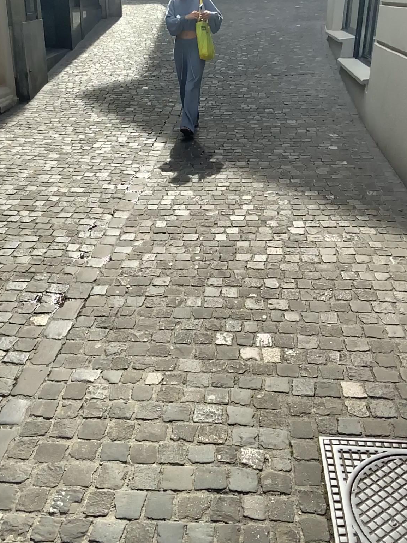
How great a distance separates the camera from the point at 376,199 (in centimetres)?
420

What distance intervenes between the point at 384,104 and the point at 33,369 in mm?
3903

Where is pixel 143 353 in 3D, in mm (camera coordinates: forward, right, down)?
(2543, -266, 365)

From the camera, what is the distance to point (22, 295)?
2.98 m

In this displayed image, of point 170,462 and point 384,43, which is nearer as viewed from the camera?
point 170,462

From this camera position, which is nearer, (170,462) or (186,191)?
(170,462)

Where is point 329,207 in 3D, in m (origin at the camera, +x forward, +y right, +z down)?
(4.05, 0.91, -0.46)

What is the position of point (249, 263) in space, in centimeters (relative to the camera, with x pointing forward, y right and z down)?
(332, 27, -5)

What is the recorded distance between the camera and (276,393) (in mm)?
2285

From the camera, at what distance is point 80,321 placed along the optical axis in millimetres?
2775

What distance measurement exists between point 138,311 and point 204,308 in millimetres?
336

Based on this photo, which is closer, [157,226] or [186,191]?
[157,226]

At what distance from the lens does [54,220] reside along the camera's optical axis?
388cm

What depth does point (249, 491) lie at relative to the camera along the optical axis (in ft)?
6.10

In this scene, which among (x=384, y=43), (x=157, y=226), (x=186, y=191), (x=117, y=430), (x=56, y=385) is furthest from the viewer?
(x=384, y=43)

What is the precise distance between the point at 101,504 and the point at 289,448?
66 cm

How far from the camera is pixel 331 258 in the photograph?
11.0 ft

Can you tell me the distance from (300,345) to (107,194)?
7.65 ft

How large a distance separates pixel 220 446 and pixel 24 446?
0.70 metres

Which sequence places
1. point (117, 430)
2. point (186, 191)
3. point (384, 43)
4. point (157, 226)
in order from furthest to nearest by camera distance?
1. point (384, 43)
2. point (186, 191)
3. point (157, 226)
4. point (117, 430)

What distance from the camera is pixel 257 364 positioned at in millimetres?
2464

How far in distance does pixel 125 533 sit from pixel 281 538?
18.3 inches

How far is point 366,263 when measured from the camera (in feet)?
10.8
